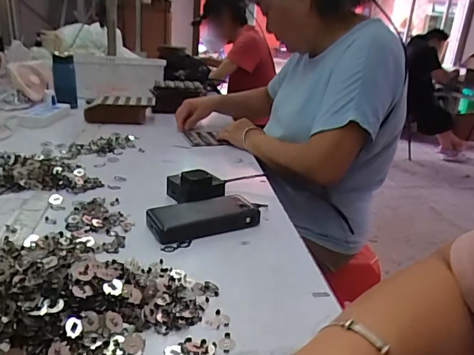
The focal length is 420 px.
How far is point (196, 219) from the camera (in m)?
0.587
